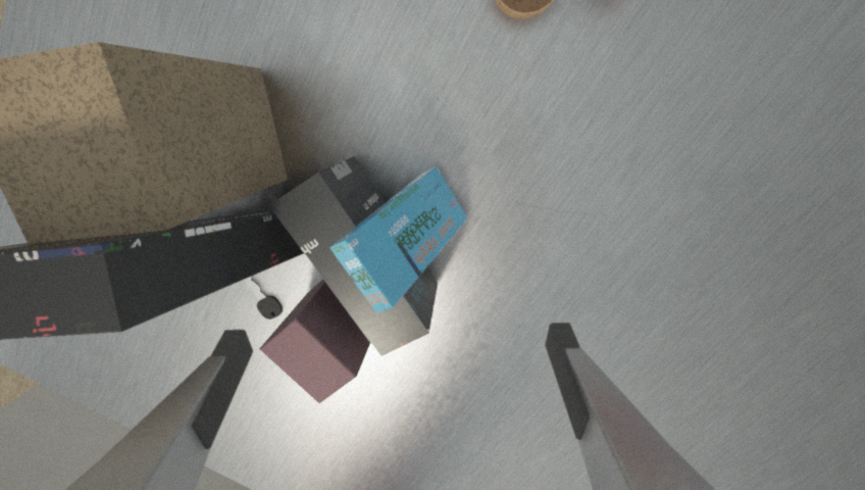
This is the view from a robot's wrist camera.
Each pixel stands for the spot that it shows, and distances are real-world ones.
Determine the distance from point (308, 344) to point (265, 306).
0.101 m
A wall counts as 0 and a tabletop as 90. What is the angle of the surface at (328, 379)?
90 degrees
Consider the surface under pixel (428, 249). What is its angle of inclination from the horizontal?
64 degrees
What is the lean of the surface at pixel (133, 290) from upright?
0 degrees
